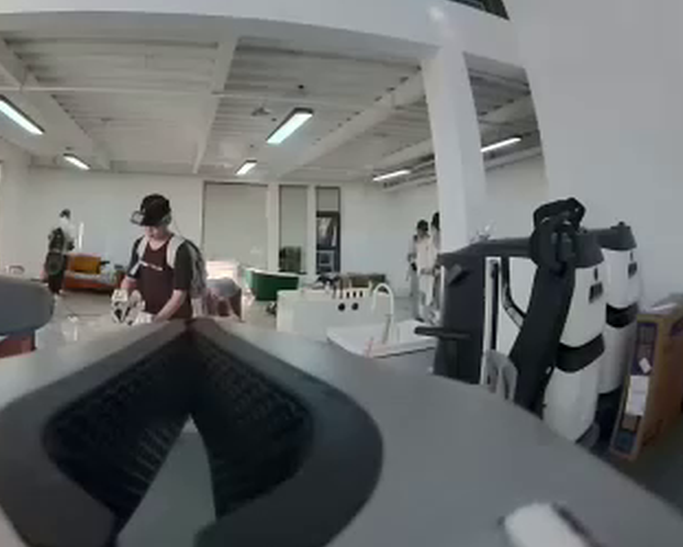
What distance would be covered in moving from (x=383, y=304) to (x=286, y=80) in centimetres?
336.3

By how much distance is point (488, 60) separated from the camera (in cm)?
236.2

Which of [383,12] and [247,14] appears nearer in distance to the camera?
[247,14]

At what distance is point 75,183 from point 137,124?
2031 mm

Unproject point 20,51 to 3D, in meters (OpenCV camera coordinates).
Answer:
(-2.505, -1.698, 1.394)

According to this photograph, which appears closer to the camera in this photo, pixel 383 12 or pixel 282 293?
pixel 383 12

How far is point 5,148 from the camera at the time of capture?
10.544ft

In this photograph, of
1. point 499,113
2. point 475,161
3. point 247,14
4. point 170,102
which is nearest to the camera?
point 247,14

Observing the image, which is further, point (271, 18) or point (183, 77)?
point (183, 77)

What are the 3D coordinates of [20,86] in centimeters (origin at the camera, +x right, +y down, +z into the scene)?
(-274.8, -152.0, 165.5)

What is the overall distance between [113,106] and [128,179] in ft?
6.997

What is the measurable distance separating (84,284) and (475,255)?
19.903 ft

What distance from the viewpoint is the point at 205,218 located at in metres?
5.466

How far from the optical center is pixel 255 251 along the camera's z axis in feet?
19.569

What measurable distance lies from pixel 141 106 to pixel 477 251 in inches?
137.56

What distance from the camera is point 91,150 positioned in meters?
3.892

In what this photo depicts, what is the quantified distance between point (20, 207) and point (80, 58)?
3.801 metres

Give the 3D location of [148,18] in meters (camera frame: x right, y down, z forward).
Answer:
(-0.974, -1.389, 1.242)

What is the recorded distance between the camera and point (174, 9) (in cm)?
125.4

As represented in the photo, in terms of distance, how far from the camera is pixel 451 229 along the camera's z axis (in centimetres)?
230.2

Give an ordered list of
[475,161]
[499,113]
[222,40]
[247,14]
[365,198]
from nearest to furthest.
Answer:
[247,14] < [222,40] < [475,161] < [499,113] < [365,198]

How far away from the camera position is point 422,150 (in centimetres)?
558.1

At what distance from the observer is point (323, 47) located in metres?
2.316
